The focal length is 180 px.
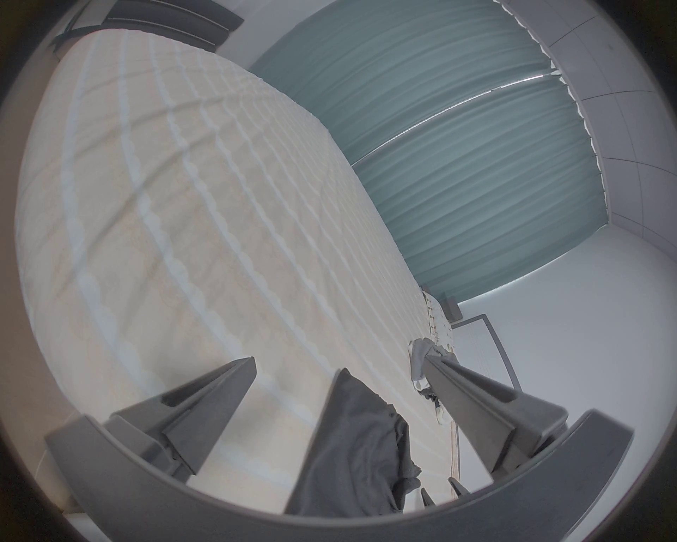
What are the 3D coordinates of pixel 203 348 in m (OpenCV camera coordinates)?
(-0.114, 0.065, 0.128)

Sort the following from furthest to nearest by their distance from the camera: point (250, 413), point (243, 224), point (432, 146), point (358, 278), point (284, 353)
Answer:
point (432, 146)
point (358, 278)
point (243, 224)
point (284, 353)
point (250, 413)

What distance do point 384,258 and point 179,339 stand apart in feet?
2.51

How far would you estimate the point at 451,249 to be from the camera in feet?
5.00

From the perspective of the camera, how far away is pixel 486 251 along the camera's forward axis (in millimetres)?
1413

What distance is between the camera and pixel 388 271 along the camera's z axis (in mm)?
753

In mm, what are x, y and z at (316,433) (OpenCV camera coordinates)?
(-24, 190, 171)

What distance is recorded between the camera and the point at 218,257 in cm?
17.6

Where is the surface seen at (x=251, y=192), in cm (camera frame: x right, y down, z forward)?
(-13.3, -12.3, 25.5)

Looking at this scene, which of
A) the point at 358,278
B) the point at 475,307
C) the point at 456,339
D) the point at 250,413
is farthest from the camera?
the point at 475,307

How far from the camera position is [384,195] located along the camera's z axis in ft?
4.93

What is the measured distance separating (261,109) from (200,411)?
632 millimetres

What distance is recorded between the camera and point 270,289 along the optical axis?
22.0 cm

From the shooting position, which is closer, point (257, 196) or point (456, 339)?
point (257, 196)

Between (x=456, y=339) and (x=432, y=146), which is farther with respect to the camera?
(x=456, y=339)

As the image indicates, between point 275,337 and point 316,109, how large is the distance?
1881mm

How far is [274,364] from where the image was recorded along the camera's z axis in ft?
0.59

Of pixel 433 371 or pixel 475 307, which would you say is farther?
pixel 475 307

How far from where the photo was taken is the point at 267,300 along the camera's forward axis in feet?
0.69

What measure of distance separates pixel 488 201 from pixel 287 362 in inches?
72.52

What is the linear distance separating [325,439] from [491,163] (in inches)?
75.53

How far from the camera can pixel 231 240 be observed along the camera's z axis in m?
0.20

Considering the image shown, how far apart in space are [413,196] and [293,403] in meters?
1.64
